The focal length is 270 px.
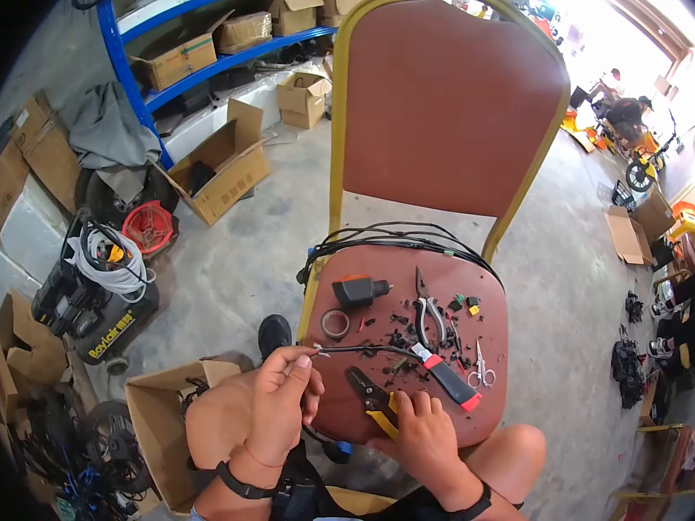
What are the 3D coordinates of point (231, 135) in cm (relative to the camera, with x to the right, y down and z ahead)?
(-56.7, -59.6, 109.3)

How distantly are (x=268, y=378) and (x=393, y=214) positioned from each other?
3.027 feet

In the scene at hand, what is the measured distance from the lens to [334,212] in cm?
55.6

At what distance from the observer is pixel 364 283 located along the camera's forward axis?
0.435 metres

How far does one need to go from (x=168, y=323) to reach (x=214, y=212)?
1.657ft

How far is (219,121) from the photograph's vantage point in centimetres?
107.9

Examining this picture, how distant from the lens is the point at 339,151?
440 mm

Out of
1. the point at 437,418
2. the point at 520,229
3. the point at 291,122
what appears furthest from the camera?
the point at 291,122

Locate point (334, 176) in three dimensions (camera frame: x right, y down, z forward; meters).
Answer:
(-0.025, -0.156, 0.481)

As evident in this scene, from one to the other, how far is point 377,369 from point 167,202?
1.230 m

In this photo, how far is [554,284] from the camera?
3.227 feet

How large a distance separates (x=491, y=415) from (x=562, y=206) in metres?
1.404

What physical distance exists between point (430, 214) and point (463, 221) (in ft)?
0.517

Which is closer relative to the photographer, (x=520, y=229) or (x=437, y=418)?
(x=437, y=418)

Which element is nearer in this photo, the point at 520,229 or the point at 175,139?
the point at 175,139

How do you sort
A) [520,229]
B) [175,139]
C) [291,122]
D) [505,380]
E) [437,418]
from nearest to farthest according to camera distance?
1. [437,418]
2. [505,380]
3. [175,139]
4. [520,229]
5. [291,122]

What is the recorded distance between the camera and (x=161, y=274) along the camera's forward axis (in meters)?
0.958

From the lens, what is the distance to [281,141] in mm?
1264

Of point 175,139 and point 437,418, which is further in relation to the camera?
point 175,139

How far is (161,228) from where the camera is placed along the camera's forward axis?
1.035 m

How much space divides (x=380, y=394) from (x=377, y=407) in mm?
22

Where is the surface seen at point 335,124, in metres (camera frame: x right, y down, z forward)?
(-0.023, -0.226, 0.404)

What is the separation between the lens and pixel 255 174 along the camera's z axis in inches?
44.12
